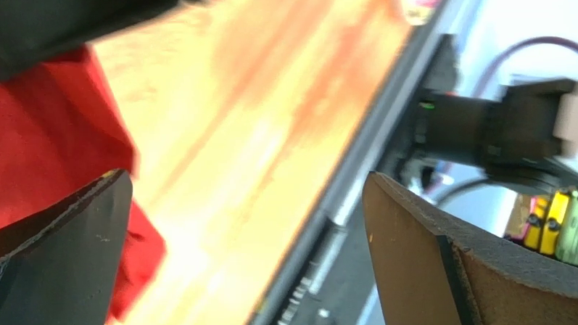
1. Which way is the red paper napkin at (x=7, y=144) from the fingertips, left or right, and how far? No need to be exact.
left 9 cm
